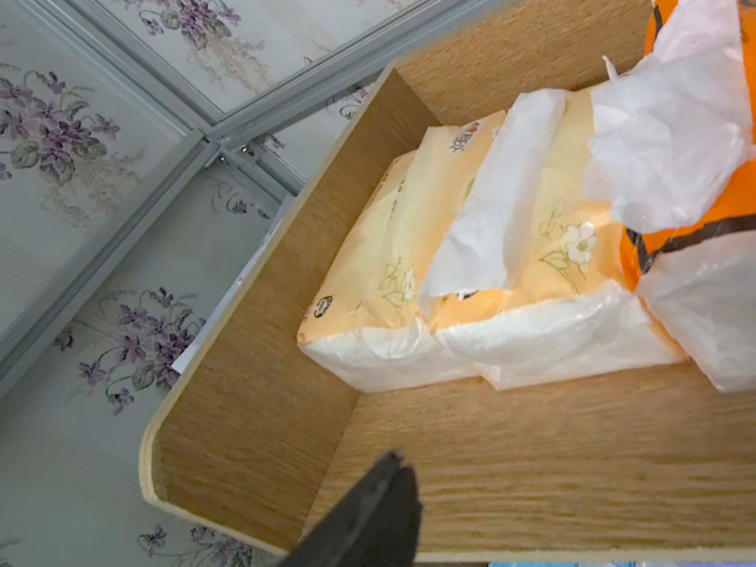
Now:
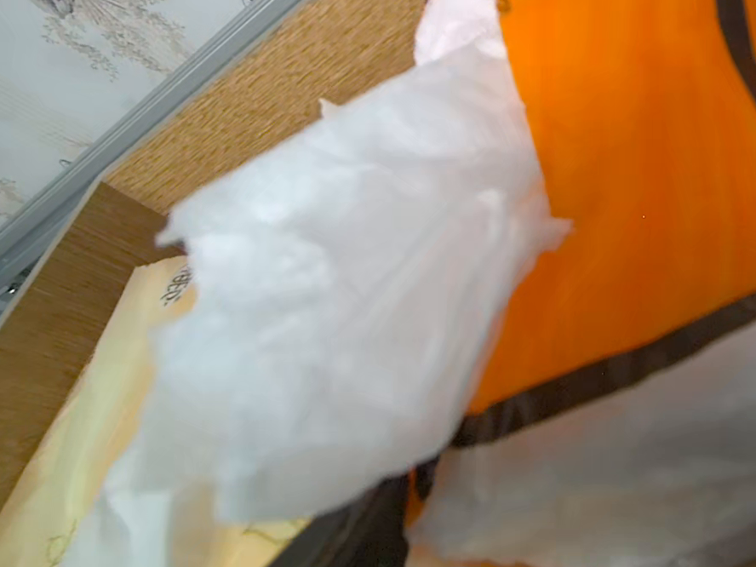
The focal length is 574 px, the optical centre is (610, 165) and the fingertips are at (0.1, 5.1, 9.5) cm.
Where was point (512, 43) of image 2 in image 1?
[746, 56]
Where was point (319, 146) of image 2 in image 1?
[654, 80]
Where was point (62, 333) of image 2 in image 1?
[368, 158]
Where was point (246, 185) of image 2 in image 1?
[621, 89]
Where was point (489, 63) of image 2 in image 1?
[732, 63]
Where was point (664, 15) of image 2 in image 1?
out of view
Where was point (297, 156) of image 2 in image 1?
[643, 83]
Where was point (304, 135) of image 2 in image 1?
[643, 73]
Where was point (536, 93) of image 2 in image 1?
[755, 84]
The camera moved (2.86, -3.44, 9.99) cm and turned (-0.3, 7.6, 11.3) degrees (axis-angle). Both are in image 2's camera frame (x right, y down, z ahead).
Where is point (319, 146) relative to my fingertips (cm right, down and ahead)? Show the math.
In image 1: (654, 80)
Lens distortion: small
With the camera's turn undone = (654, 80) rotated by (0.3, -7.6, -11.3) degrees = (560, 77)
Disparity in x = 560 - 319 = 241 px
Pixels from centre = 560 - 610 = -50 px
Depth = (focal length * move right - pixels from centre * move ahead) / disparity = (574 * 2.86 - (-50) * 9.99) / 241 = (1641.64 - (-499.5)) / 241 = 2141.14 / 241 = 8.9 cm
Right of the camera = (x - centre x) * depth / focal length = (319 - 610) * 8.9 / 574 = -4.5 cm
Down from the camera = (y - centre y) * depth / focal length = (146 - 165) * 8.9 / 574 = -0.3 cm
Offset = (right, down, depth) - fingertips = (-4.5, -0.3, 8.9) - (0.1, 5.1, 9.5) = (-4.6, -5.4, -0.6) cm
Between the fingers? no
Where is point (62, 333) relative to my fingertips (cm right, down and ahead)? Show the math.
In image 1: (368, 158)
Lens distortion: small
With the camera's turn undone = (368, 158) rotated by (0.3, -7.6, -11.3) degrees = (276, 213)
Disparity in x = 276 - 62 = 214 px
Pixels from centre = 276 - 610 = -334 px
Depth = (focal length * move right - pixels from centre * move ahead) / disparity = (574 * 2.86 - (-334) * 9.99) / 214 = (1641.64 - (-3336.66)) / 214 = 4978.3 / 214 = 23.3 cm
Right of the camera ~ -22.4 cm
Down from the camera ~ 6.4 cm
Offset = (right, down, depth) - fingertips = (-22.4, 6.4, 23.3) - (0.1, 5.1, 9.5) = (-22.5, 1.3, 13.8) cm
Between the fingers? no
